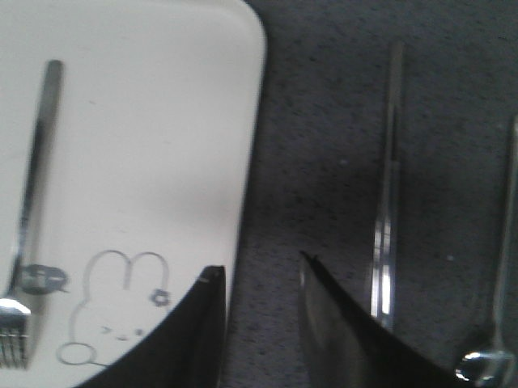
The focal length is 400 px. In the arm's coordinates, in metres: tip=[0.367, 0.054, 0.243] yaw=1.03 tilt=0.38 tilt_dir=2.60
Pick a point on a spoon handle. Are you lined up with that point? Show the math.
Spoon handle: at (498, 298)
Spot straight below the gripper: (264, 239)
Gap right in the image ≈ 0.147 m
Gap up in the image ≈ -0.040 m
Image right, in the arm's axes = (cos(yaw), sin(yaw)) = (cos(1.03), sin(1.03)) = (0.515, 0.857)
Image up, in the arm's axes = (-sin(yaw), cos(yaw)) = (-0.857, 0.515)
Move = gap right · image right + gap up · image up = 0.147 · (0.515, 0.857) + (-0.040) · (-0.857, 0.515) = (0.110, 0.105) m
New position = tip + move = (0.367, 0.054) + (0.110, 0.105) = (0.477, 0.159) m
Distance to move = √(0.110² + 0.105²) = 0.152 m
Lined up (within 0.02 m)? 0.152 ≥ 0.02, so no
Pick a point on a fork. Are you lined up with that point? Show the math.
Fork: at (14, 314)
Spot straight below the gripper: (264, 239)
Gap right in the image ≈ -0.148 m
Gap up in the image ≈ -0.040 m
Image right, in the arm's axes = (cos(yaw), sin(yaw)) = (cos(1.03), sin(1.03)) = (0.515, 0.857)
Image up, in the arm's axes = (-sin(yaw), cos(yaw)) = (-0.857, 0.515)
Move = gap right · image right + gap up · image up = -0.148 · (0.515, 0.857) + (-0.040) · (-0.857, 0.515) = (-0.042, -0.147) m
New position = tip + move = (0.367, 0.054) + (-0.042, -0.147) = (0.325, -0.093) m
Distance to move = √((-0.042)² + (-0.147)²) = 0.153 m
Lined up (within 0.02 m)? 0.153 ≥ 0.02, so no
